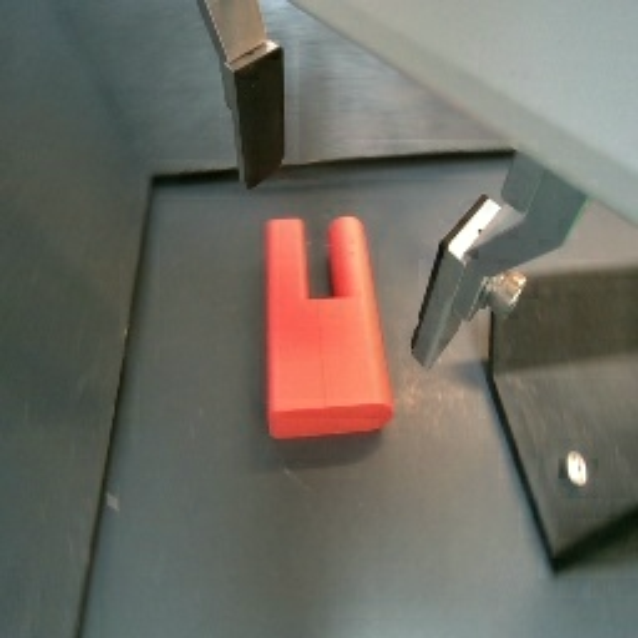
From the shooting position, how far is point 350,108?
29.2 cm

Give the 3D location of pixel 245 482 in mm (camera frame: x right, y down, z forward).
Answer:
(-33, 60, 194)

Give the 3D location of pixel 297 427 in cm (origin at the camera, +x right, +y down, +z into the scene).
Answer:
(-0.7, 4.0, 19.6)

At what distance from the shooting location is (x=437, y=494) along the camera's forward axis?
193 mm

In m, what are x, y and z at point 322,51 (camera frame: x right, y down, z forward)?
(0.008, -0.149, 0.286)

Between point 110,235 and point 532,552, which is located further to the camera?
point 110,235

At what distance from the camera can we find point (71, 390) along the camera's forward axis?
0.611ft

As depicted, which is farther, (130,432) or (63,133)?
(63,133)

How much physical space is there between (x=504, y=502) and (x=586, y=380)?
0.08 meters

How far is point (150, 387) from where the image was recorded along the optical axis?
216mm

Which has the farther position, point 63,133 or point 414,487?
point 63,133

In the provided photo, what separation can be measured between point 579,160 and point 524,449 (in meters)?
0.17

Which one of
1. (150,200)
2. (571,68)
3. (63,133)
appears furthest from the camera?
(150,200)

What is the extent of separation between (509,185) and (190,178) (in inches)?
9.82

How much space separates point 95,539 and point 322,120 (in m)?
0.24

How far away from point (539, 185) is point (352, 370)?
12.0 centimetres

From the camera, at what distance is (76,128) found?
24.2 cm

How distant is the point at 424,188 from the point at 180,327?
195 millimetres

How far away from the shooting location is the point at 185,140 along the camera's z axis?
0.28 meters

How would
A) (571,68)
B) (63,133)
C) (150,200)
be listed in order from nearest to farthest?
(571,68) < (63,133) < (150,200)

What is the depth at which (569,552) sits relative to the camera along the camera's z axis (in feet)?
0.58

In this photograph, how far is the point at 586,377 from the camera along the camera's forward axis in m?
0.22

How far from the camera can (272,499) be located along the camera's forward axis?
0.624 ft
